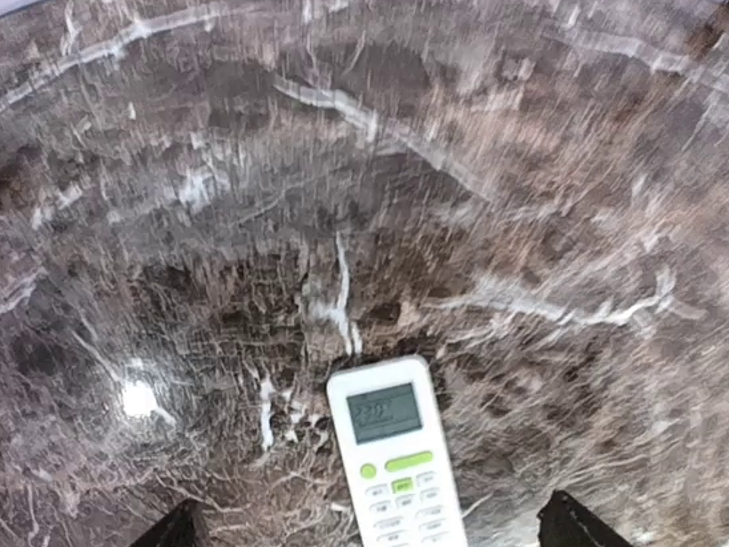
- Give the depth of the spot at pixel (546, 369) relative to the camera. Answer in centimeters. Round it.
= 27
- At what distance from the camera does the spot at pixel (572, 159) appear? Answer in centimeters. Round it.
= 31
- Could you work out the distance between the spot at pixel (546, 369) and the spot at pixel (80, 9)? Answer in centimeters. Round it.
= 48
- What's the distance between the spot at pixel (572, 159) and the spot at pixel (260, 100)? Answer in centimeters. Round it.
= 23
